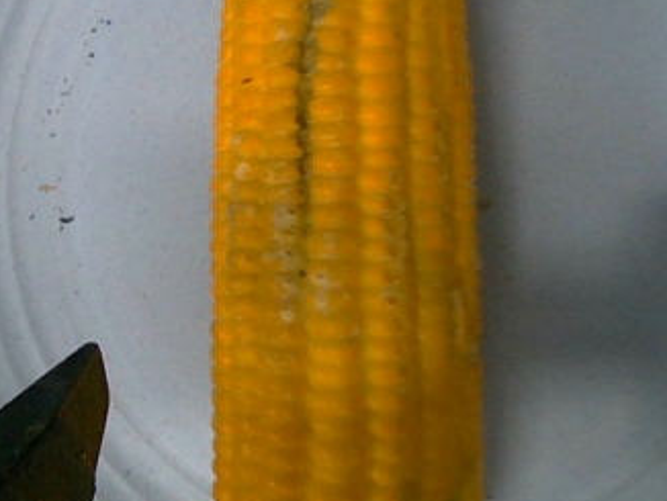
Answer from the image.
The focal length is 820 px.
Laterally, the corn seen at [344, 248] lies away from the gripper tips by 0.4 inches to the left.
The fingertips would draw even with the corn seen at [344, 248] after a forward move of 1.1 inches.
